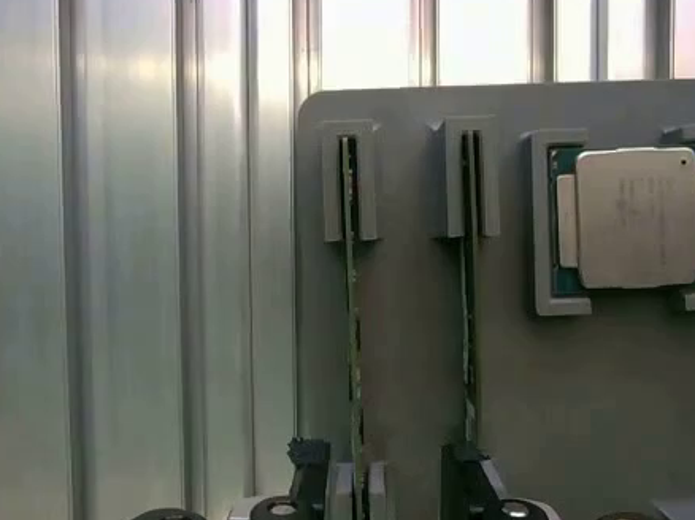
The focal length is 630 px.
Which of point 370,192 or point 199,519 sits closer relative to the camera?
point 199,519

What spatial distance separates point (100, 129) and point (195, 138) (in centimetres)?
3.2

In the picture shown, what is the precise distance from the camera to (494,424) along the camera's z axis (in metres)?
0.207

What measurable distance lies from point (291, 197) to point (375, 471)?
0.095 meters

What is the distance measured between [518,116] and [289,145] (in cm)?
7.7

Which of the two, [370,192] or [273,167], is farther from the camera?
[273,167]

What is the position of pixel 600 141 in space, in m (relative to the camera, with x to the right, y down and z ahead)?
(0.083, -0.039, 0.204)

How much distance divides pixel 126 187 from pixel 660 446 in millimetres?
201

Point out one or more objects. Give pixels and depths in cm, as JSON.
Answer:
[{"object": "ram", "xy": [354, 354], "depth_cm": 18.7}, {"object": "processor chip", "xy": [637, 216], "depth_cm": 19.0}]

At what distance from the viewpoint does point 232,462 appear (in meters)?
0.217

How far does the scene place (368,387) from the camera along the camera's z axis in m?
0.208

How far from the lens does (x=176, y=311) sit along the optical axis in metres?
0.216

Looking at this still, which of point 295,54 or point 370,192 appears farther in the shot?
point 295,54

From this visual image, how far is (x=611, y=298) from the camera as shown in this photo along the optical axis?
0.671 ft

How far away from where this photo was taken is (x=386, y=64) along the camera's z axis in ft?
0.691

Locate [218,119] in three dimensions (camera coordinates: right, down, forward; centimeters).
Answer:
(-4.4, -4.8, 21.4)

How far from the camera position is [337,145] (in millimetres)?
184

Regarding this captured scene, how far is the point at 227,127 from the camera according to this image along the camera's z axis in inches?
8.42
